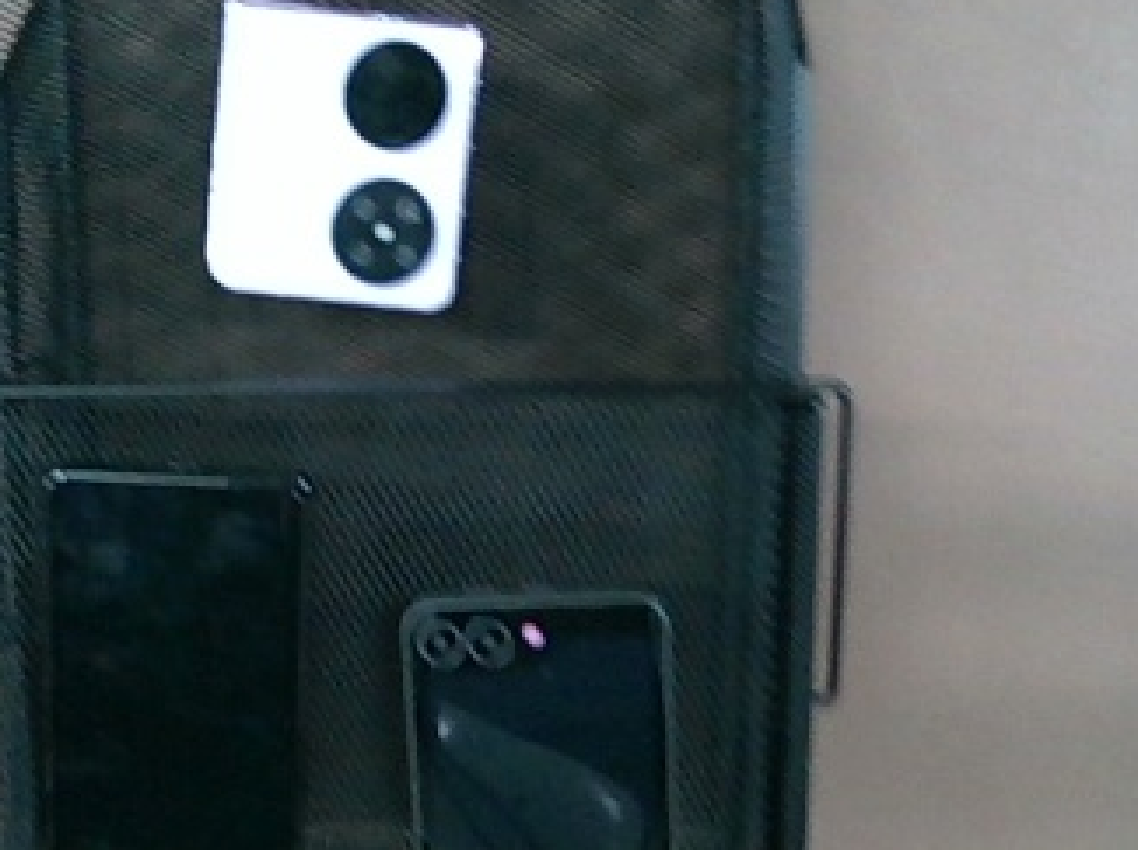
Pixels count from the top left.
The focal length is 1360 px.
Tell me if the lilac-white phone located at [348, 159] is wider than 0.036 metres.
Yes
Distance from the dark folded phone located at [544, 743] to the slab phone located at [176, 736] (m)?
0.101 metres
For this image, determine the depth of the dark folded phone located at [544, 743]. Measure in m.
0.368 metres
